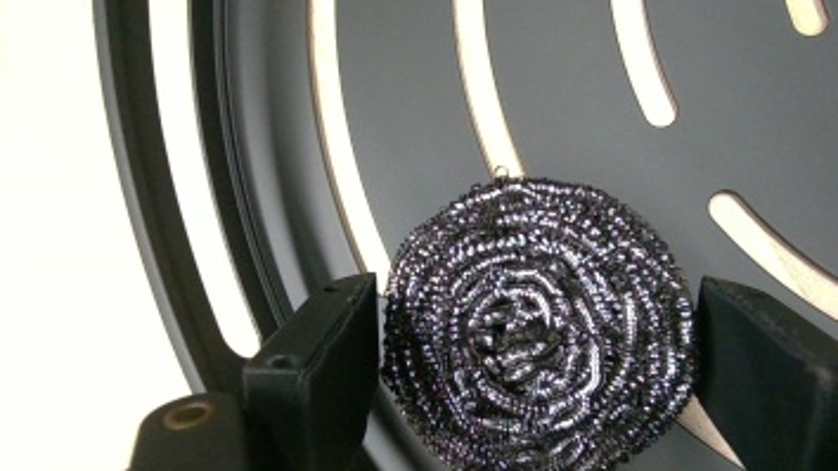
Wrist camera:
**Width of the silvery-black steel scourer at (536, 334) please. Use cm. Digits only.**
4.9

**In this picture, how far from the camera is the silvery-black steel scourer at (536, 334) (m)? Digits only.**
0.079

